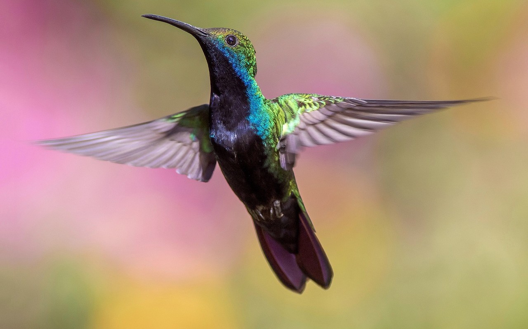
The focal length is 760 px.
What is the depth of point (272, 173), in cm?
25.5
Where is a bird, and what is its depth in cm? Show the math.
Position in the image: (252, 147)
Edges: (40, 141), (484, 100)
Apparent size = √((484 - 40)² + (141 - 100)²) = 446 px
Physical size ≈ 15.2 cm
Depth = focal length · physical size / apparent size = 760 · 15.2 / 446 = 25.9 cm
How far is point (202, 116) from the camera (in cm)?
28.3
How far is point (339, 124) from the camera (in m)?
0.26
